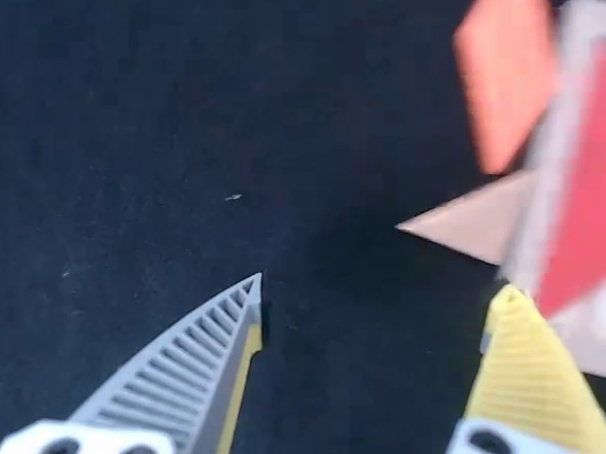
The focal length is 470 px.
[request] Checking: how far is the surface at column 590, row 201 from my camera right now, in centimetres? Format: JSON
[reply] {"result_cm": 16.8}
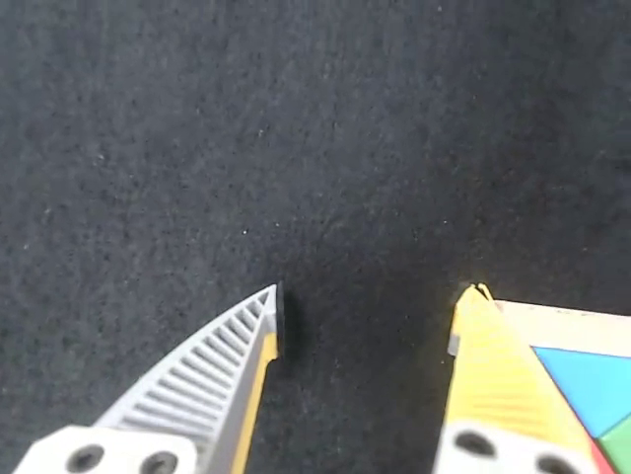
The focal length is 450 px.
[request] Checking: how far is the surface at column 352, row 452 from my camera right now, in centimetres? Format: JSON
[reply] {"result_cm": 13.5}
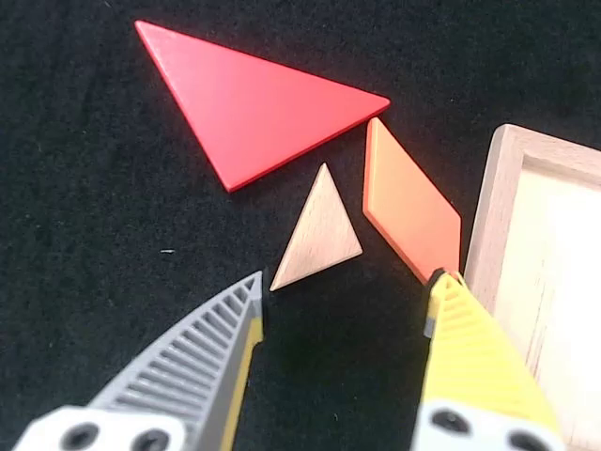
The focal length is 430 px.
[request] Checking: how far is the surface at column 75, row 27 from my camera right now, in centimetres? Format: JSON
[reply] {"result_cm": 15.3}
